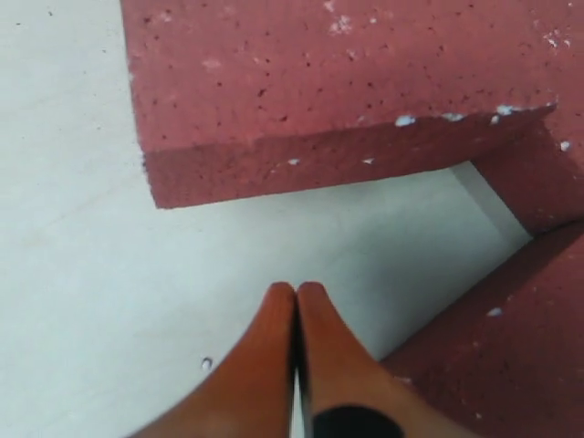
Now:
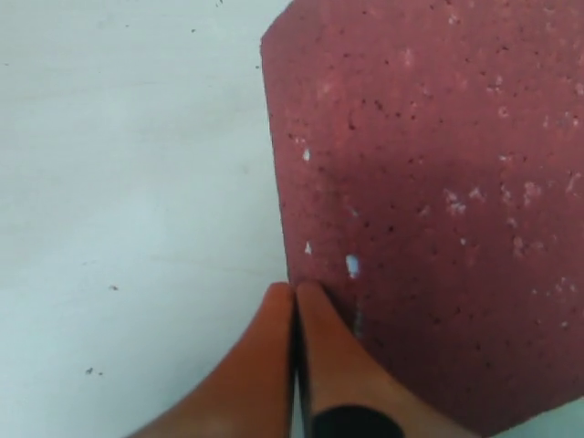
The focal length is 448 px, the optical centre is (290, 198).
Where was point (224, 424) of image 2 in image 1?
on the gripper
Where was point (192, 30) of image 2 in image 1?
out of view
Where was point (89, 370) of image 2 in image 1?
out of view
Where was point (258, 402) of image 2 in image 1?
on the gripper
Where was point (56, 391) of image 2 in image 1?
out of view
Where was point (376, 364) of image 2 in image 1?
on the gripper
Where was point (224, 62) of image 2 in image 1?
out of view
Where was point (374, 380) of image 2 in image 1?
on the gripper
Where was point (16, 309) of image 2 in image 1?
out of view
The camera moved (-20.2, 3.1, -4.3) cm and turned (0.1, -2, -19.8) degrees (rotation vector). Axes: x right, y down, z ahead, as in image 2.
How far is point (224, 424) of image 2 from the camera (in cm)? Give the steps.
Same point in image 1: it moves with the camera, so can't triangulate
Estimated depth ≈ 6.0 cm
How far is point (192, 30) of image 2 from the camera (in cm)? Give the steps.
Same point in image 1: out of view, so can't triangulate
Estimated depth ≈ 20.2 cm
